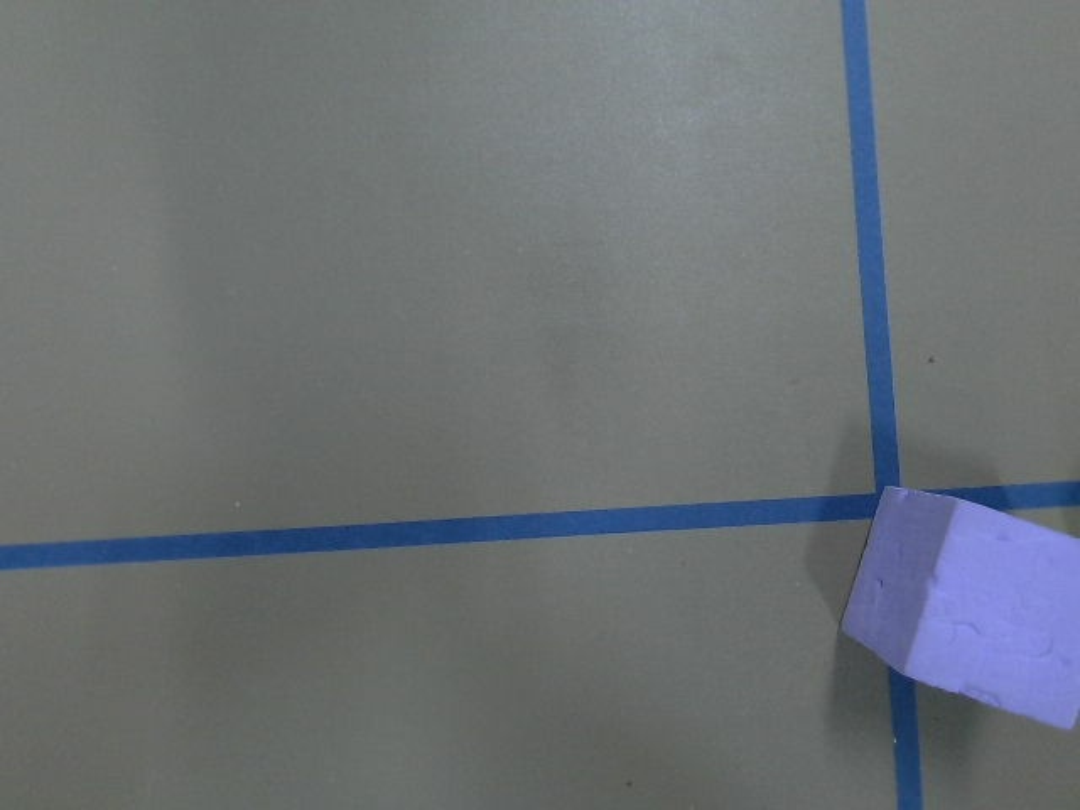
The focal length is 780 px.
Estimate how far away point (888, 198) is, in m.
0.32
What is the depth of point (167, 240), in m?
0.32
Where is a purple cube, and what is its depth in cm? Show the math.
Position in the image: (966, 594)
Opposite edges: (950, 691), (1009, 515)
Size in the image = sqrt((1009 - 950)^2 + (691 - 515)^2) = 186 px
Real size ≈ 6.0 cm
Distance from the camera = focal length * real size / size in the image = 780 * 6.0 / 186 = 25.2 cm
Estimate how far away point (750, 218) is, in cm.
31.8
